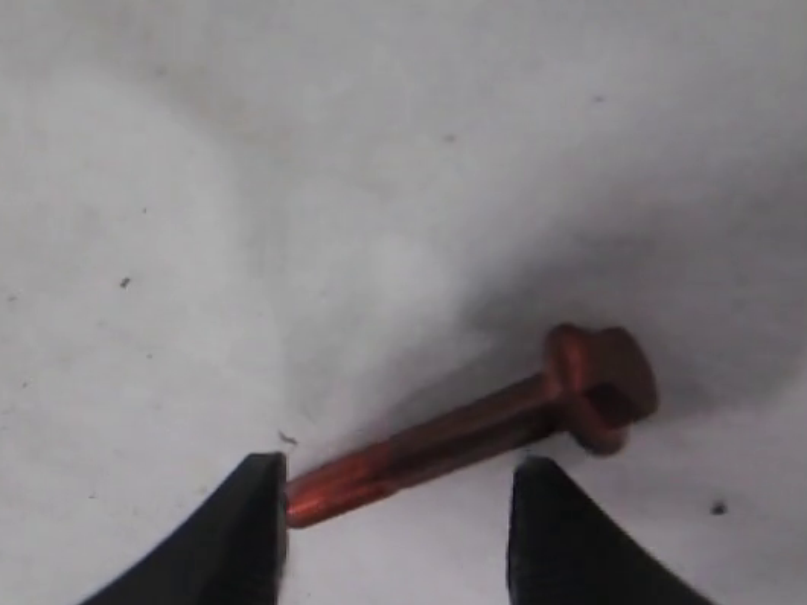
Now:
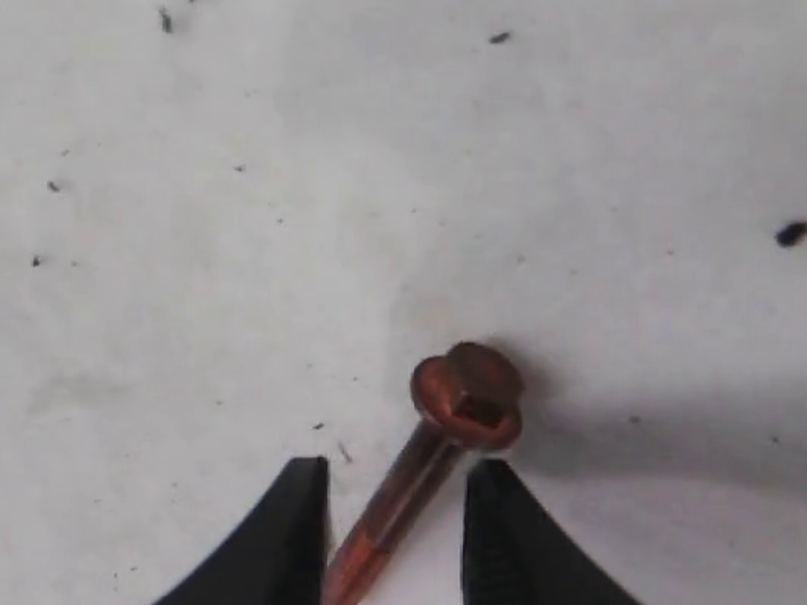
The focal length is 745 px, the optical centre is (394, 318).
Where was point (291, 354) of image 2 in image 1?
[77, 201]
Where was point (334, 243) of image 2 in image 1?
[70, 41]
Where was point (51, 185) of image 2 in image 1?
out of view
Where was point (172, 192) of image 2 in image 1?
out of view
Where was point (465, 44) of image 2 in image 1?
out of view
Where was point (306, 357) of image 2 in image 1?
[95, 199]
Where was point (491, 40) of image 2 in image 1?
out of view
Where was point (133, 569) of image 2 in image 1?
[12, 515]
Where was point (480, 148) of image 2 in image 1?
out of view
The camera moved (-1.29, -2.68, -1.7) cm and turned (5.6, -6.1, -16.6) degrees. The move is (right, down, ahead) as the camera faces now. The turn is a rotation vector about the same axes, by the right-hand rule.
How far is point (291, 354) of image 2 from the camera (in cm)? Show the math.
In image 1: (77, 201)
Lens distortion: small
With the camera's turn undone = (77, 201) rotated by (-5.6, 6.1, 16.6) degrees = (203, 207)
Parallax in y = 207 - 354 = -147 px
Pixels from centre = 207 - 318 = -111 px
Depth = (focal length * move down - pixels from centre * move ahead) / parallax = (745 * (-2.68) - (-111) * (-1.7)) / (-147) = (-1996.6 - 188.7) / (-147) = -2185.3 / (-147) = 14.9 cm
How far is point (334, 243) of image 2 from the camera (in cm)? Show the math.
In image 1: (70, 41)
Lens distortion: small
With the camera's turn undone = (70, 41) rotated by (-5.6, 6.1, 16.6) degrees = (244, 64)
Parallax in y = 64 - 243 = -179 px
Pixels from centre = 64 - 318 = -254 px
Depth = (focal length * move down - pixels from centre * move ahead) / parallax = (745 * (-2.68) - (-254) * (-1.7)) / (-179) = (-1996.6 - 431.8) / (-179) = -2428.4 / (-179) = 13.6 cm
